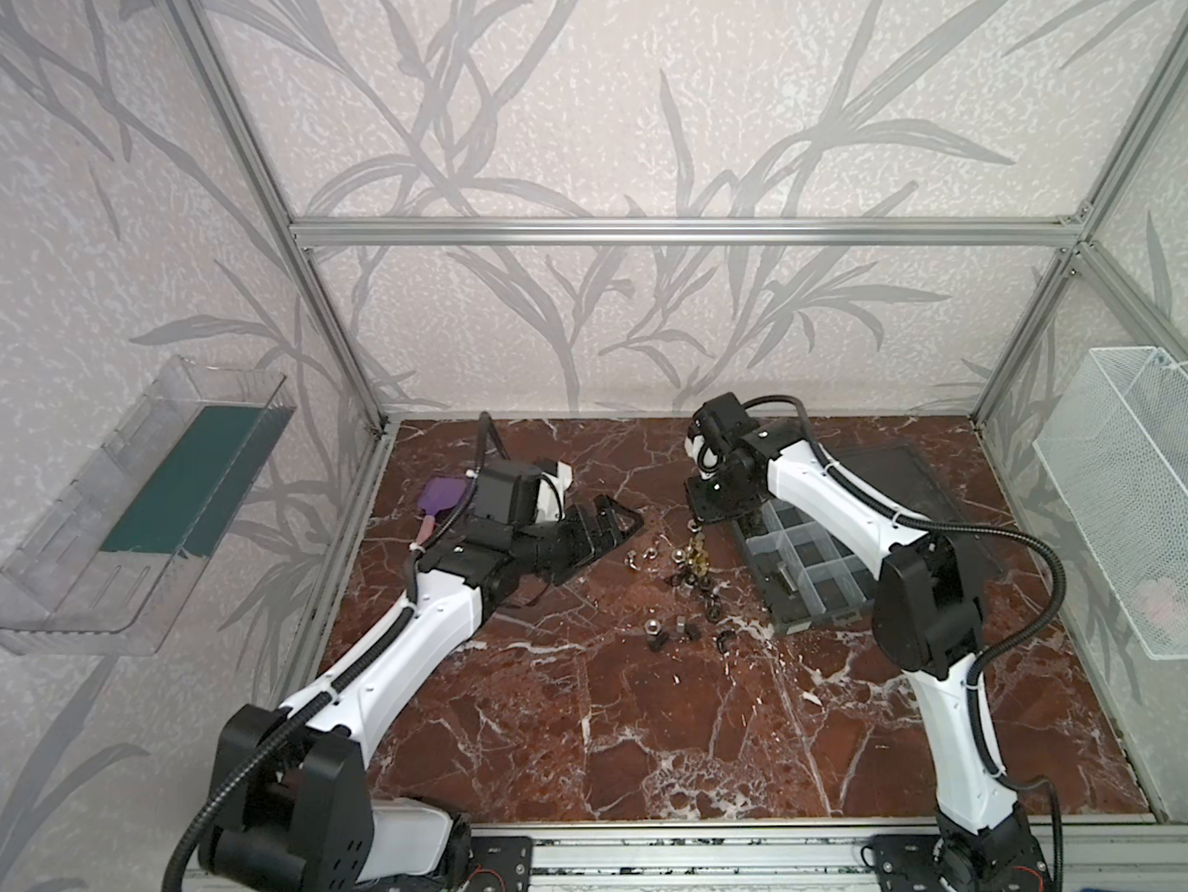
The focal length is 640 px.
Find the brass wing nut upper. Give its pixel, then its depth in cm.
(700, 561), 102.4 cm
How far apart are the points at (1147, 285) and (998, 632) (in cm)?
52.8
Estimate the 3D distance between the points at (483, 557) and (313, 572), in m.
0.62
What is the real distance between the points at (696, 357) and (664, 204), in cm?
30.6
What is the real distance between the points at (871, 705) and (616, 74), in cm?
91.0
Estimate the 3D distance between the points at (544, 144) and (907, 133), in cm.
50.6
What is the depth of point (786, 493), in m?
0.70
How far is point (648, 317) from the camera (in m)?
1.12
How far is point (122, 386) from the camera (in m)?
0.69
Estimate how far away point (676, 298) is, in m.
1.09
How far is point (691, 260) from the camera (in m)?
1.04
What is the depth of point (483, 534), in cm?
65.4
